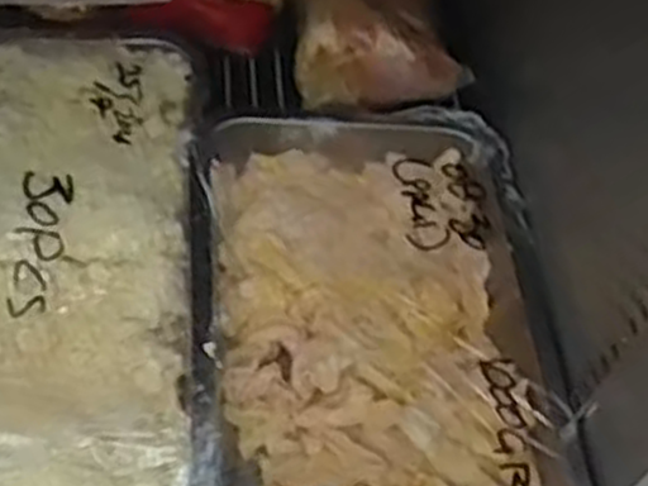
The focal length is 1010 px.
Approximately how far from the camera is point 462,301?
65.3 cm

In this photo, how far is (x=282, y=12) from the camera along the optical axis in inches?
30.76

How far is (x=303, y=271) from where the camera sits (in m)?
0.63

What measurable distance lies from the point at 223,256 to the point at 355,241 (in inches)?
3.36

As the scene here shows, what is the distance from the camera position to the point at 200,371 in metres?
0.56

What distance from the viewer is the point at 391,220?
0.66 metres

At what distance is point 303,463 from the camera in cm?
56.8

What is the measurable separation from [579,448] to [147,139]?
329mm

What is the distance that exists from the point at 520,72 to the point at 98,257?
358 millimetres

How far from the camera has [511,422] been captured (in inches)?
22.76

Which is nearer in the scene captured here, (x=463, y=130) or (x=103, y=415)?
(x=103, y=415)

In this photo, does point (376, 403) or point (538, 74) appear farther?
point (538, 74)

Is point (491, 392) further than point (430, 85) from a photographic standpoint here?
No

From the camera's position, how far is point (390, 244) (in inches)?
25.81

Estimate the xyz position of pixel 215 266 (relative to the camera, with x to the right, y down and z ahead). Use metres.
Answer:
(-0.067, 0.014, 0.619)

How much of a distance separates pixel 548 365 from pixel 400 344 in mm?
84

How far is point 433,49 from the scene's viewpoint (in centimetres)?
71.2

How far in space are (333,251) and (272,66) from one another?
0.20 meters

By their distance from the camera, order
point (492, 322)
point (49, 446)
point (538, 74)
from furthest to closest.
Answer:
point (538, 74) → point (492, 322) → point (49, 446)

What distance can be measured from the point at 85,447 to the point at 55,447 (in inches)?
0.65

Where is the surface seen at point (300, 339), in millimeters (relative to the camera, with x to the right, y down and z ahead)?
(-15, 59, 617)

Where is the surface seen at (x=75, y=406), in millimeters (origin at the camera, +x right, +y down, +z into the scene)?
(-140, 93, 560)

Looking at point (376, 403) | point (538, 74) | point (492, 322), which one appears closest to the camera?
point (376, 403)
